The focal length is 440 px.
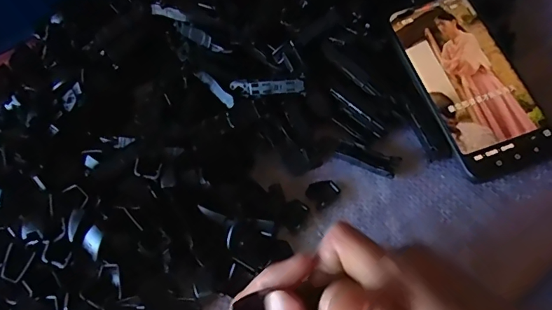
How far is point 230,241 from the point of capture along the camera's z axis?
30.8 centimetres

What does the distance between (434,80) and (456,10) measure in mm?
74

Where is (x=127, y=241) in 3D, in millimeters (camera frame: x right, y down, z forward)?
(-99, 57, 298)

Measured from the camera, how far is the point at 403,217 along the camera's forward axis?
31.9 cm

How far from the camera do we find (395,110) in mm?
352

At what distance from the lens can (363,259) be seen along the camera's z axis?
0.692ft

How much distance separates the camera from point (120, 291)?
28.9 cm

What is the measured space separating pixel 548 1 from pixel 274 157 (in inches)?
12.09

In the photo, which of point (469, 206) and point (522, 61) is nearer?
point (469, 206)

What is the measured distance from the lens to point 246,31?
34.9 cm

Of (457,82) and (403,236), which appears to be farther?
(457,82)

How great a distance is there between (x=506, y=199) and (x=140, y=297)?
0.264m

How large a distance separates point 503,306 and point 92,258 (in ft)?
0.811

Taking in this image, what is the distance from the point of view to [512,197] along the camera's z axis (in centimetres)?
31.9

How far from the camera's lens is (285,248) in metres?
0.316

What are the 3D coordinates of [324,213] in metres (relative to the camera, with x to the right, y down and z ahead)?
(0.036, 0.044, 0.330)

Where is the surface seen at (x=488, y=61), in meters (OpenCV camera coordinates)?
(0.173, -0.076, 0.355)

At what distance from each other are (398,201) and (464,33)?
0.156 metres

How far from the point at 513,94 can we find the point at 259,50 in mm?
204

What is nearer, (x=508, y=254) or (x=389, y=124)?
(x=508, y=254)

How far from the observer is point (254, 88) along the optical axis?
13.89 inches
